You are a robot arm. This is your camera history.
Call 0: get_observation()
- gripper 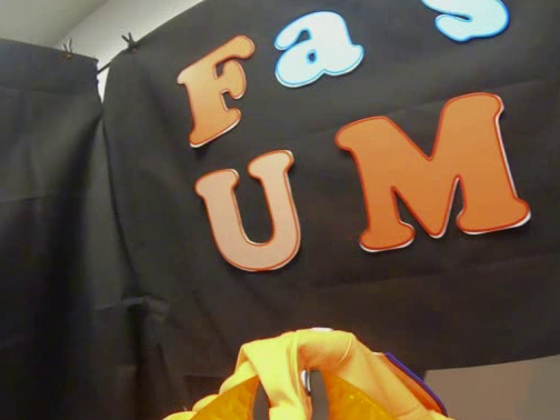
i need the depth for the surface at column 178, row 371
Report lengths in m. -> About 1.077 m.
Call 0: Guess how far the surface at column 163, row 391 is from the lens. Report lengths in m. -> About 1.041 m.
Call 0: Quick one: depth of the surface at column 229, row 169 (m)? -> About 1.059 m.
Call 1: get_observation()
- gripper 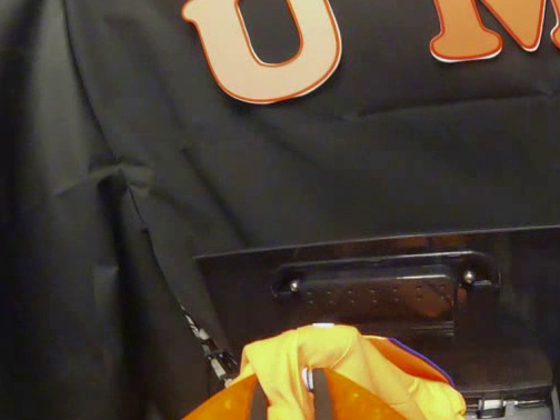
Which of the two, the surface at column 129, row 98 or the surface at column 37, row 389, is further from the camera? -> The surface at column 129, row 98.
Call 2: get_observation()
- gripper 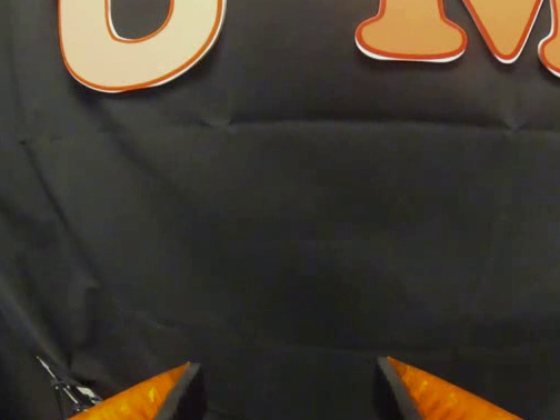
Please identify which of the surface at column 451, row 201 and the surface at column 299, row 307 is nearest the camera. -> The surface at column 451, row 201.
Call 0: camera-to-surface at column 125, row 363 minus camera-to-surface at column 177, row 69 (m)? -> About -0.215 m.
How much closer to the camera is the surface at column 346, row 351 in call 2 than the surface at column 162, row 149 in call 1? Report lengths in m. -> 0.353 m.
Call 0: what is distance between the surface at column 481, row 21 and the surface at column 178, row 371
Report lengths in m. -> About 1.476 m.
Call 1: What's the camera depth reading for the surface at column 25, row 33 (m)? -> About 0.640 m.
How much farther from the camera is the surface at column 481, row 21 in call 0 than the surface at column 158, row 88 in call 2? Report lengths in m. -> 0.224 m.
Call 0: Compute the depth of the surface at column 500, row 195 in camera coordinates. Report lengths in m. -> About 0.676 m.
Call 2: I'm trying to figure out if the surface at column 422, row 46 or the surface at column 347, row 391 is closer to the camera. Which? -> The surface at column 422, row 46.
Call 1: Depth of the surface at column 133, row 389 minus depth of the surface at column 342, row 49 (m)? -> About 0.181 m.
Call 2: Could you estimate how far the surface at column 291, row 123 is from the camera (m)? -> About 0.425 m.
